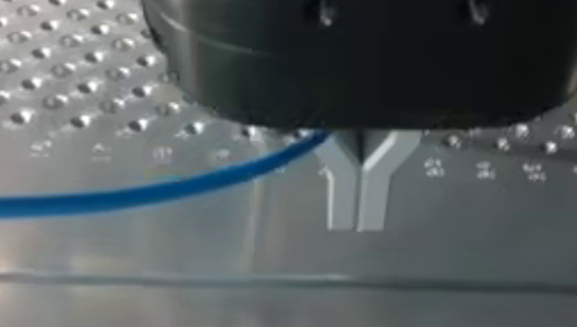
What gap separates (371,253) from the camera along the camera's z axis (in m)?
0.221

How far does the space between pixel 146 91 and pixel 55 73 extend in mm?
36

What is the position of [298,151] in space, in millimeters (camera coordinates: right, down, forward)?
(4, -4, 247)

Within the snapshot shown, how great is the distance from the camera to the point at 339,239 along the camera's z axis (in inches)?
8.82

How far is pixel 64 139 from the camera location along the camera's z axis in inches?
9.54

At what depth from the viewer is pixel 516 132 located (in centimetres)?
27.8

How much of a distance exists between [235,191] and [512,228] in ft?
0.317

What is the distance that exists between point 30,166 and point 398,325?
13.0cm

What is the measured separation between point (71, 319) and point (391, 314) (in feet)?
0.300

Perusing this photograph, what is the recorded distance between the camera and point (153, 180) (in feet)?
0.765

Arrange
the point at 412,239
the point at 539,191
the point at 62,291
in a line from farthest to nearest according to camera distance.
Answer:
the point at 539,191, the point at 412,239, the point at 62,291

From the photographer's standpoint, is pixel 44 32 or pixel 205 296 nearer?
pixel 205 296

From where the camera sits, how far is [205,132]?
0.254 meters

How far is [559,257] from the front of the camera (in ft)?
0.756

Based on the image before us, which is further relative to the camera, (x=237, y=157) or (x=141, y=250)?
(x=237, y=157)

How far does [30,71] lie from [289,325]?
5.74 inches

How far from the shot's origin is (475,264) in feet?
0.733

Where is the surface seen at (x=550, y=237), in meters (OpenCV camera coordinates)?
(0.091, 0.026, 0.237)

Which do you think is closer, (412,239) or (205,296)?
(205,296)

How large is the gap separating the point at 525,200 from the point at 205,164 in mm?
116

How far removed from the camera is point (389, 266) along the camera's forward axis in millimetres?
218

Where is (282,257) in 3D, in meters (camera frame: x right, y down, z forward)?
(-0.002, 0.030, 0.215)

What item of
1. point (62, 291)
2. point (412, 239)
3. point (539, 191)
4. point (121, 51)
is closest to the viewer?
point (62, 291)
